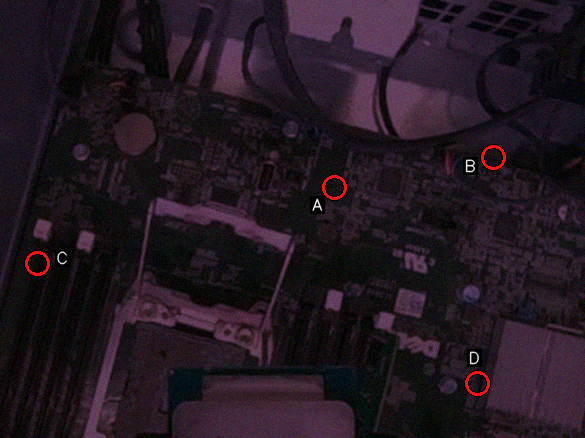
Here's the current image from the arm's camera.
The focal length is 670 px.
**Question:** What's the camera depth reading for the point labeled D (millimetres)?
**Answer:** 322 millimeters

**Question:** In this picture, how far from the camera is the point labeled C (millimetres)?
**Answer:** 303 millimeters

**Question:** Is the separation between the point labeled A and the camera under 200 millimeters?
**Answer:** no

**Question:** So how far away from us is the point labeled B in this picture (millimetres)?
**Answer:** 336 millimeters

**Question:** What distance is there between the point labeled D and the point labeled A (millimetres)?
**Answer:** 112 millimeters

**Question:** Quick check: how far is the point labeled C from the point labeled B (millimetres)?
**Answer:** 224 millimeters

